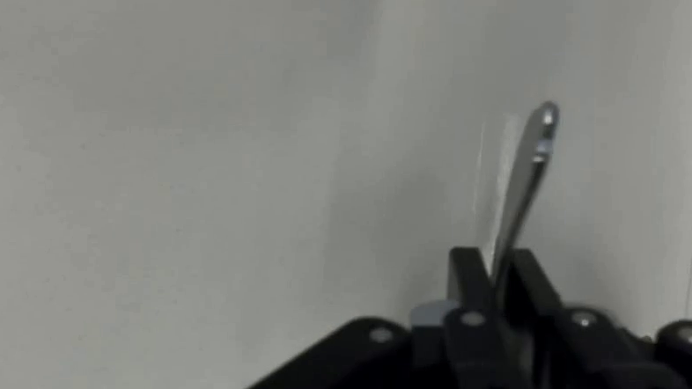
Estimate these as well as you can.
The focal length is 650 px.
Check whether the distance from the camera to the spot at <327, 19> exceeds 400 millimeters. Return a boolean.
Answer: false
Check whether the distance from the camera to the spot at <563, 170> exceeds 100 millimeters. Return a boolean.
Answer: true
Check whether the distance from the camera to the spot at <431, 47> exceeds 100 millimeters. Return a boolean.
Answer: true
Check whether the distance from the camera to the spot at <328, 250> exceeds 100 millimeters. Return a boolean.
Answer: true
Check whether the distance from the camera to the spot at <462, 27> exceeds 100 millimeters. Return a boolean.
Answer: true
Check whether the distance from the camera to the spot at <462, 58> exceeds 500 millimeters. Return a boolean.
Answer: false
